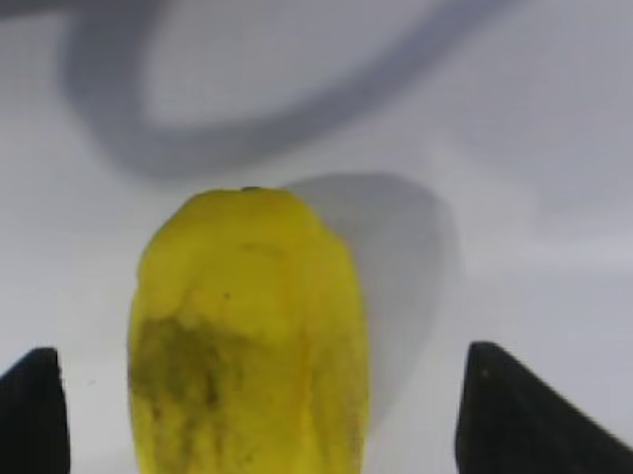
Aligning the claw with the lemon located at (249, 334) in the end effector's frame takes 0.1 centimetres to the left and 0.4 centimetres up.
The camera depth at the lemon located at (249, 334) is 13.0 centimetres.
